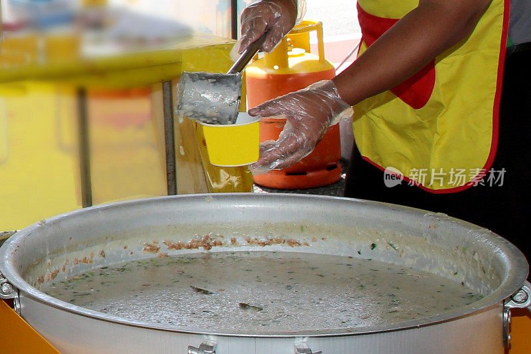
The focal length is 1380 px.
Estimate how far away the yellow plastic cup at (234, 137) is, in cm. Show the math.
Edge pixels: (200, 129), (259, 129)
Real size ≈ 11.1 cm
Apparent size = 259 - 200 = 59 px
Distance = focal length × real size / apparent size = 1380 × 11.1 / 59 = 259.6 cm
